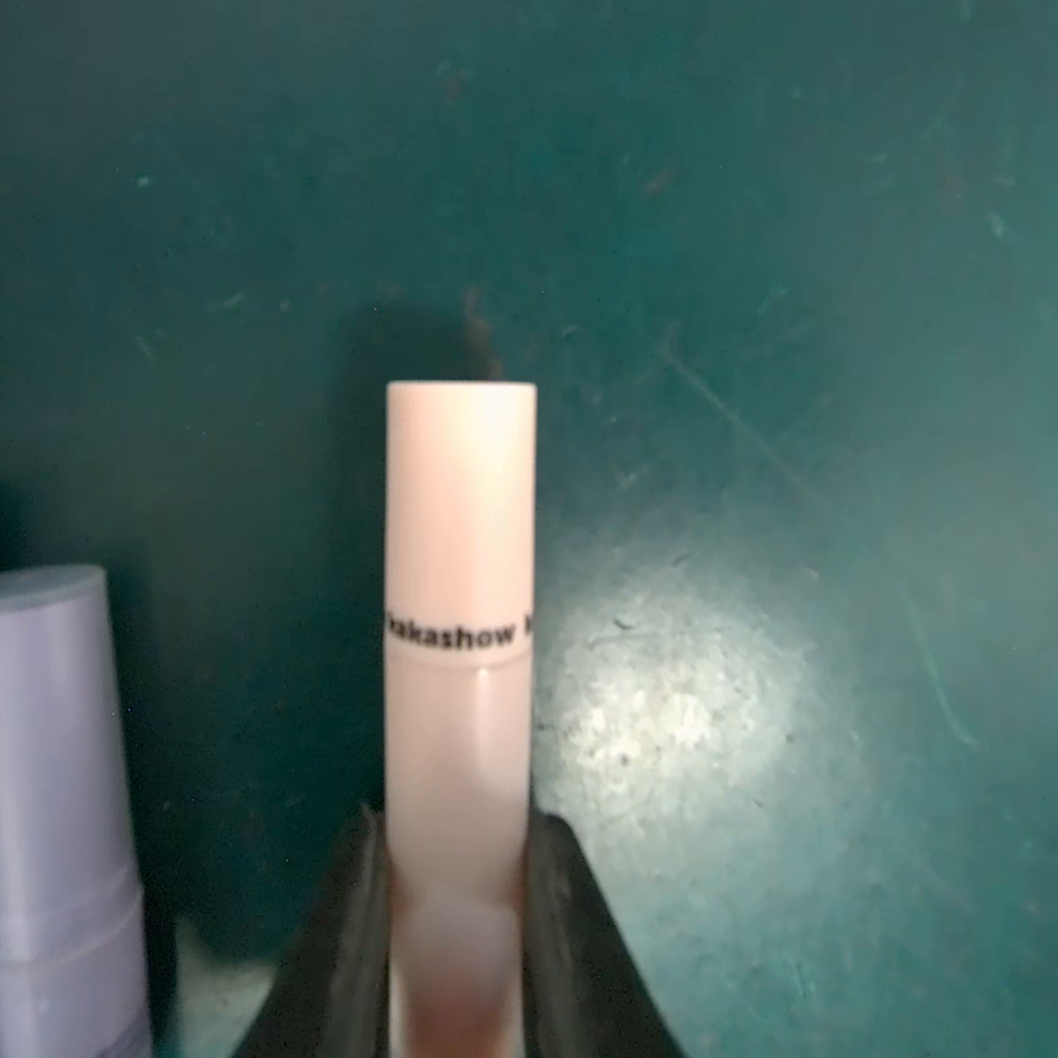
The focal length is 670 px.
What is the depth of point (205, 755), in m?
0.092
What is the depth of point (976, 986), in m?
0.114
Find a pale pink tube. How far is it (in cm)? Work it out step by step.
Location: (460, 489)
Edges: (385, 735), (528, 737)
Size in the image = sqrt((528 - 385)^2 + (737 - 735)^2) = 143 px
Real size ≈ 1.7 cm
Distance from the camera = focal length * real size / size in the image = 670 * 1.7 / 143 = 8.0 cm
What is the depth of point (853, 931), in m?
0.109
